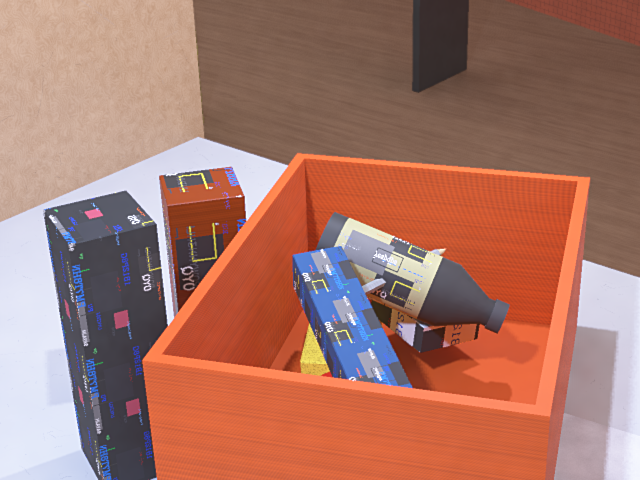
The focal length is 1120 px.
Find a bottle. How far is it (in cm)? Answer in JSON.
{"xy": [413, 277], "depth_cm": 103.1}
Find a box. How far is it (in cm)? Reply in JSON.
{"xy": [109, 325], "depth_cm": 89.5}
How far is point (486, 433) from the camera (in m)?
0.781
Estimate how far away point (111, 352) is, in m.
0.906
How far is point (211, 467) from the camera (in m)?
0.867
